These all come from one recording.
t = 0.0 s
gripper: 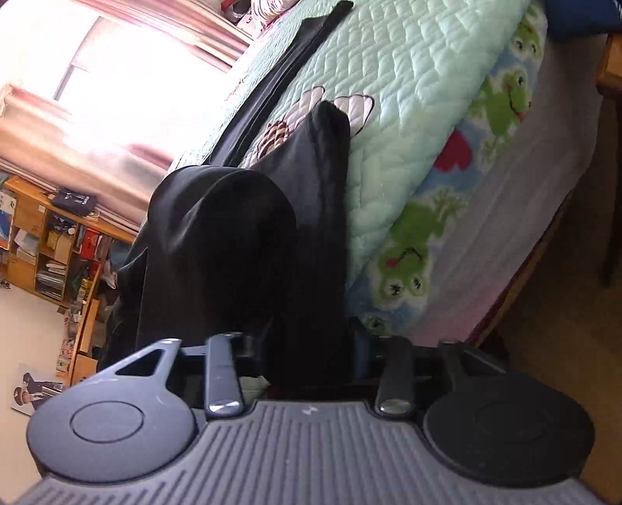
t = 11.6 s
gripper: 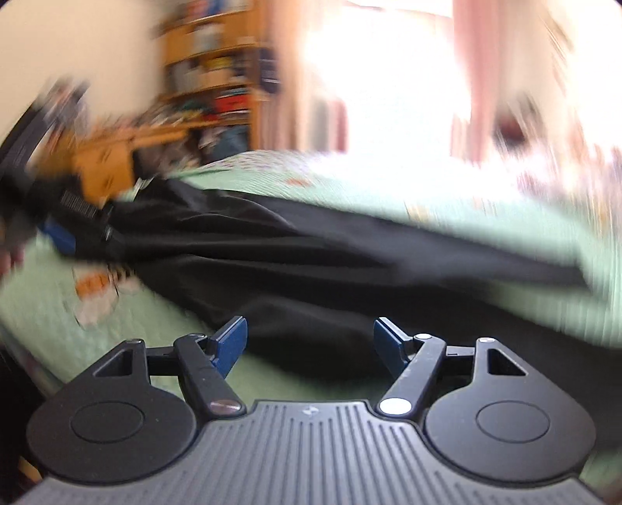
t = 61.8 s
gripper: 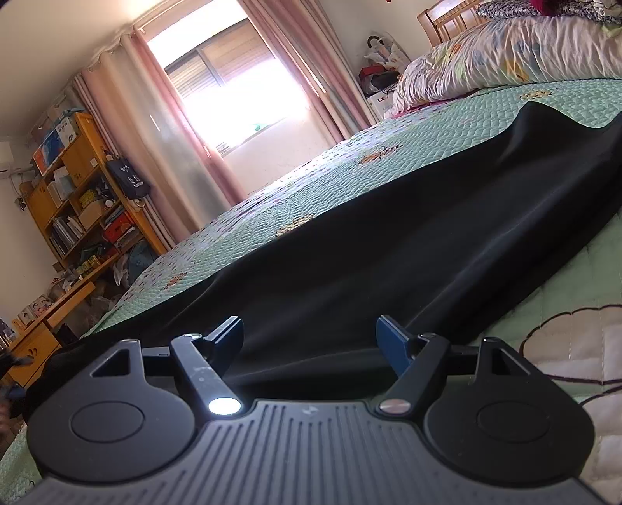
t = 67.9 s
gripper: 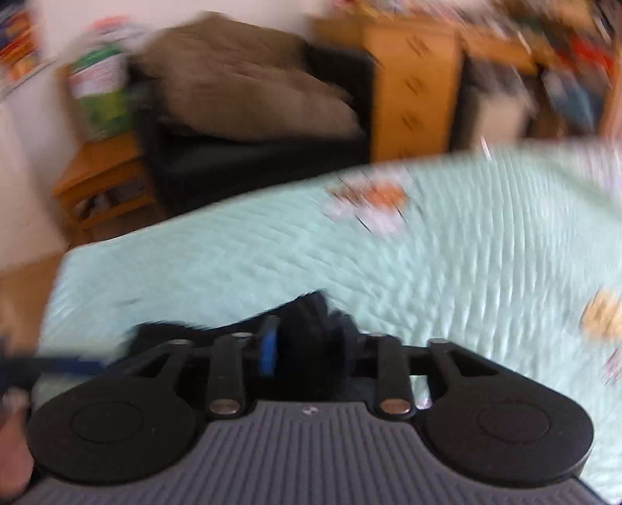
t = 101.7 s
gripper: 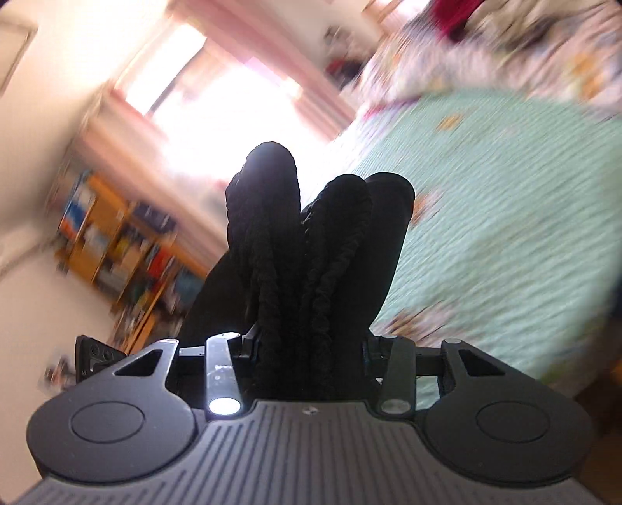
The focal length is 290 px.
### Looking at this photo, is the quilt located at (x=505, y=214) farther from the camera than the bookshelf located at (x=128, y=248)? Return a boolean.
false

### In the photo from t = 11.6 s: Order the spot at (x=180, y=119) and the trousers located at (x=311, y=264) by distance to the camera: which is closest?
the trousers located at (x=311, y=264)

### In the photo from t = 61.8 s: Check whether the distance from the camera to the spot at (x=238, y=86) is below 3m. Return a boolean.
true

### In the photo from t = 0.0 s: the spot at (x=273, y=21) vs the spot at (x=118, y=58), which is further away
the spot at (x=118, y=58)

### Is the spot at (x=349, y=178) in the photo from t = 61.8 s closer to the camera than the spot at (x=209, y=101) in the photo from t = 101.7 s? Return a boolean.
true

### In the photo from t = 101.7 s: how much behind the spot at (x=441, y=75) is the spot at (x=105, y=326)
1.47m

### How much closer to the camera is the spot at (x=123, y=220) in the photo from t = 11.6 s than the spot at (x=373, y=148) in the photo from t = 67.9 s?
0.37m

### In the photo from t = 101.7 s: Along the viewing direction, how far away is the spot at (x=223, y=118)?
2.34m

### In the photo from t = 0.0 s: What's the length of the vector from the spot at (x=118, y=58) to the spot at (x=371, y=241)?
2.91m

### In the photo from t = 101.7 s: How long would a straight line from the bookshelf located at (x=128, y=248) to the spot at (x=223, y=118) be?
1.47m

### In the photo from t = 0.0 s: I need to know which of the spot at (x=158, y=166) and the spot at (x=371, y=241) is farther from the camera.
the spot at (x=158, y=166)

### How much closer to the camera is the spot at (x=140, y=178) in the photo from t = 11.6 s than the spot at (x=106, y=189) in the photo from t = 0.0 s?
0.47m

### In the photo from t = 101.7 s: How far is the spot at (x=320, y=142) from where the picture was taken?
2.51m

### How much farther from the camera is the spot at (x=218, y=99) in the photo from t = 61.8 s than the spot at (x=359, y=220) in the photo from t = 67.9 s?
1.91m

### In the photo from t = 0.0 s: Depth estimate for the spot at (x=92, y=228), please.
1.94m

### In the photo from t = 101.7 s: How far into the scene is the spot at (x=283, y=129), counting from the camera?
2.44m

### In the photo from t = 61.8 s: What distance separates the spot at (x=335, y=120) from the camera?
2.17m

